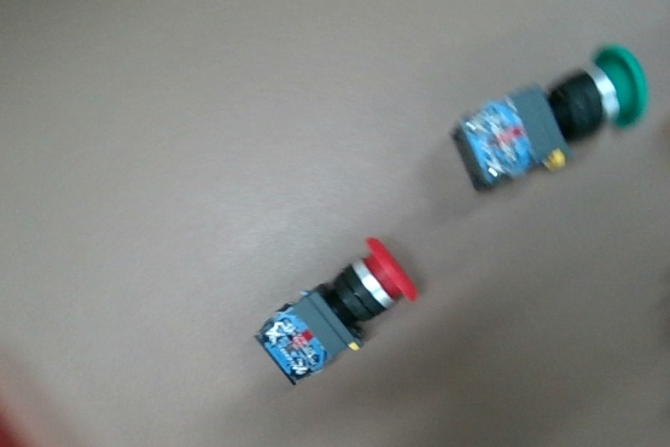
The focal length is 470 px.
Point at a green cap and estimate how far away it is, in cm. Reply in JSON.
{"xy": [615, 59], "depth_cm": 20.6}
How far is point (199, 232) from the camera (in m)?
0.26
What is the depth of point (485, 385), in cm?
25.3
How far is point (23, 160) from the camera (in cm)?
26.3
